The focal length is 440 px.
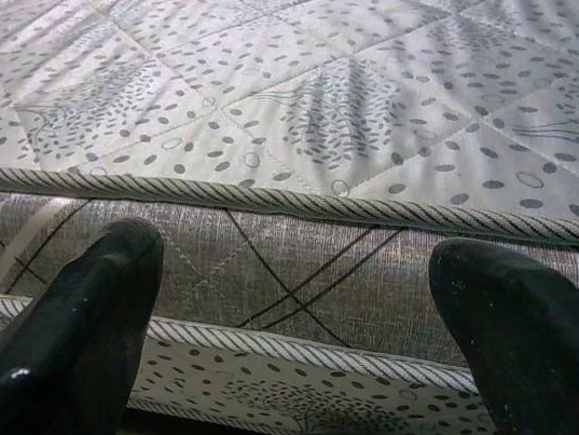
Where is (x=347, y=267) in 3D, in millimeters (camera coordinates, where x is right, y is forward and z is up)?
(25, 190, -22)

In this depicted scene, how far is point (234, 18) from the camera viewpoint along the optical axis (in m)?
0.36

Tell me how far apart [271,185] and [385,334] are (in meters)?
0.09

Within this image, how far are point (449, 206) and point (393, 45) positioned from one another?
15.6 cm

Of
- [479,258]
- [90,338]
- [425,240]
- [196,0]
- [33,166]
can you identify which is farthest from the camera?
[196,0]

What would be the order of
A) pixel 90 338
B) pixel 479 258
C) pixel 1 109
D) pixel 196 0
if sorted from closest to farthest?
pixel 90 338 < pixel 479 258 < pixel 1 109 < pixel 196 0

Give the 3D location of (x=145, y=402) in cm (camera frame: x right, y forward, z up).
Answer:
(-11.2, 33.2, -14.3)

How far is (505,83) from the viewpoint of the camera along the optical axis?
0.26 meters

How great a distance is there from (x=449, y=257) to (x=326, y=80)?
202mm

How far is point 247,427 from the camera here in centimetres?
33.0

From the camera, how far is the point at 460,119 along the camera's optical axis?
235 millimetres

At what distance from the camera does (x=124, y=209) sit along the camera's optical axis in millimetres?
208

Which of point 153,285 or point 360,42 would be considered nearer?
point 153,285

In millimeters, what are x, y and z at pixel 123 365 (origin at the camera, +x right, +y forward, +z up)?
(-29, 76, -26)

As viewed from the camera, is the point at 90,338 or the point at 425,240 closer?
the point at 90,338

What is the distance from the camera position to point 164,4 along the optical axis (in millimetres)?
395

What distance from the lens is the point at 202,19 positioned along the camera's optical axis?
36.3cm

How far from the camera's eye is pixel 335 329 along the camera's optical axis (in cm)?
20.3

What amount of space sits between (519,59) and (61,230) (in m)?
0.28

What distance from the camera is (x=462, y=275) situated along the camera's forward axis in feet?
0.29

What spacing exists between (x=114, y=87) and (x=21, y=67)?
9.9cm

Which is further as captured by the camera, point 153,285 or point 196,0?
point 196,0

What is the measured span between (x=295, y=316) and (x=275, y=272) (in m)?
0.03
